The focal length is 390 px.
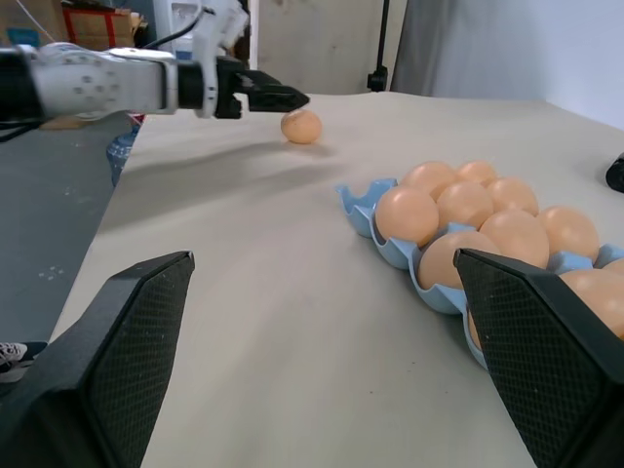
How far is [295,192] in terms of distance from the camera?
367 mm

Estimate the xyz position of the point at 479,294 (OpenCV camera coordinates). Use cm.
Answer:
(4.1, 1.5, 9.2)

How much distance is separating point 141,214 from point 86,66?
0.132 metres

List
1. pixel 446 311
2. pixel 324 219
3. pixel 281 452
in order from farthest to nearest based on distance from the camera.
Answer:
pixel 324 219
pixel 446 311
pixel 281 452

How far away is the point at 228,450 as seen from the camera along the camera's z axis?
0.518 ft

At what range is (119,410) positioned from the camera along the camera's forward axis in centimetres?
6.1

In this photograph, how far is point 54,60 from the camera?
0.301 m

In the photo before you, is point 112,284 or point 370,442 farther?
point 370,442

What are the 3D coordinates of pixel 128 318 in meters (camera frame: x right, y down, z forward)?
(-0.031, 0.015, 0.065)

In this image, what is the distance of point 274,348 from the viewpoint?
20.6 centimetres

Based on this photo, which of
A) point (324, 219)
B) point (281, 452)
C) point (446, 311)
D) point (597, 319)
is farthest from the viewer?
point (324, 219)

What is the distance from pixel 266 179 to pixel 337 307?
185 millimetres

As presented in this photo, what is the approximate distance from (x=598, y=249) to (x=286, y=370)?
8.66 inches

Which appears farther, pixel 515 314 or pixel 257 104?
pixel 257 104

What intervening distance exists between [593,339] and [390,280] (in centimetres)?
20.5

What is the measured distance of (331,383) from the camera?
190 mm

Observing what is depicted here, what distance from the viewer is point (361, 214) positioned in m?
0.279

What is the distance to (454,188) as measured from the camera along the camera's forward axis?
0.282m

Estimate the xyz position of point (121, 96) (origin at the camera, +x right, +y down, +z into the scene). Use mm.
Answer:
(-164, -120, 336)

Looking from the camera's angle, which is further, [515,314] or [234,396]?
[234,396]

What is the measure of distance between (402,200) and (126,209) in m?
0.216

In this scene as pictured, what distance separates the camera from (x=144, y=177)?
0.357 metres

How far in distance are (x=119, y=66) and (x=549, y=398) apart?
372 millimetres
